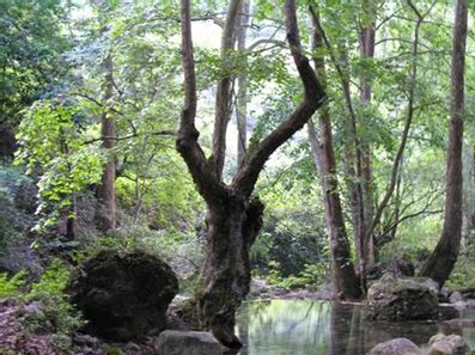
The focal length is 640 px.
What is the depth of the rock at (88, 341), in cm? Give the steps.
Opposite edges: (72, 339), (99, 346)
True size ≈ 38.1 cm
Apparent size = √((99 − 72)² + (346 − 339)²) = 28 px
Depth = focal length × true size ÷ apparent size = 640 × 38.1 ÷ 28 = 870.9 cm
